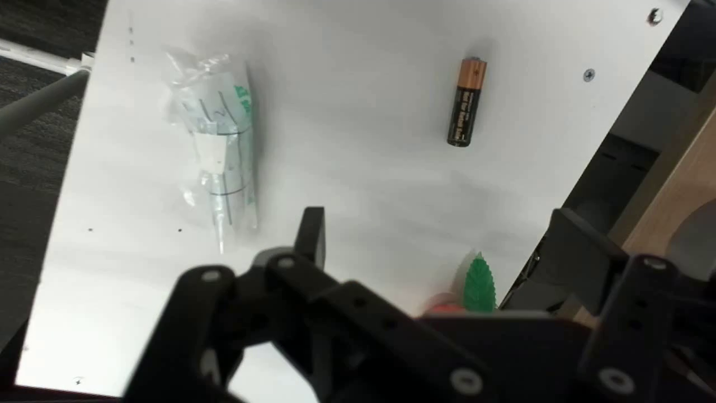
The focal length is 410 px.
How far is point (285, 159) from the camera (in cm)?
23.9
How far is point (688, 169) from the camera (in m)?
0.392
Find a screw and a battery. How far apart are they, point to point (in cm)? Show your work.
Screw: at (466, 381), depth ~ 6.7 cm
Battery: at (473, 68), depth ~ 23.1 cm
Difference in the image plane ~ 11.5 cm
Depth difference = 23.1 - 6.7 = 16.4 cm
Straight-line distance = sqrt(difference in the image plane**2 + depth difference**2) = sqrt(11.5**2 + 16.4**2) = 20.0 cm
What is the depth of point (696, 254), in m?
0.424
